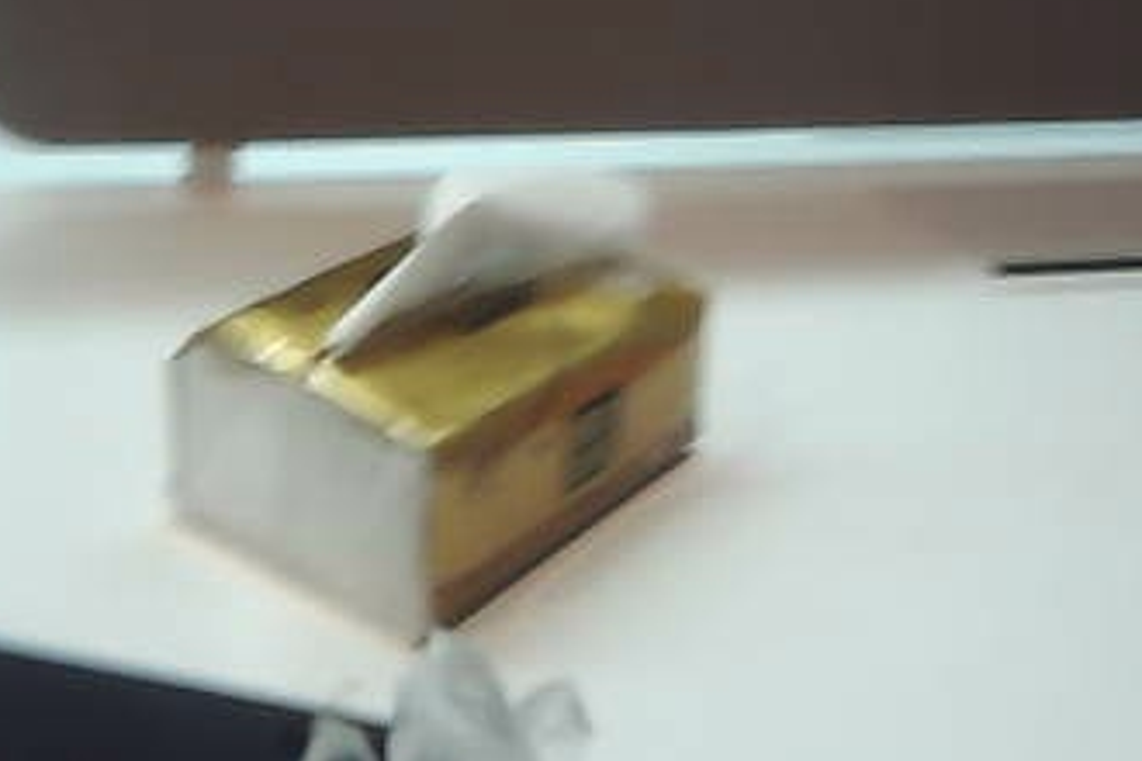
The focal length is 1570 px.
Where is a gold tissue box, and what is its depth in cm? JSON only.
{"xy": [406, 472], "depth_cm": 39.6}
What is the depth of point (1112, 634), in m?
0.430
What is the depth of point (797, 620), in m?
0.428
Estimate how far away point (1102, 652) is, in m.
0.421
